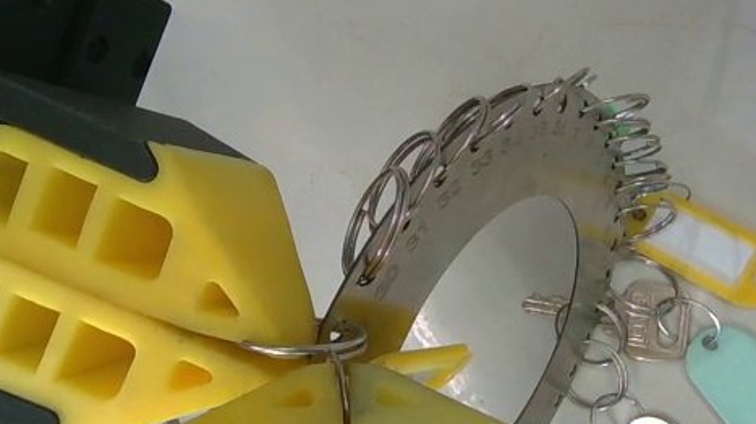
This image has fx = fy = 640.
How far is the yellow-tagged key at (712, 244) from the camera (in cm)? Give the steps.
Physical size ≈ 2.3 cm
Opposite edges: (694, 281), (726, 218)
Apparent size = √((726 - 694)² + (281 - 218)²) = 71 px
Distance from the camera = focal length × physical size / apparent size = 640 × 2.3 / 71 = 20.7 cm
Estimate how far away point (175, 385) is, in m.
0.097
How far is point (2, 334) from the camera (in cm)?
9.8
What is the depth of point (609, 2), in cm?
23.4
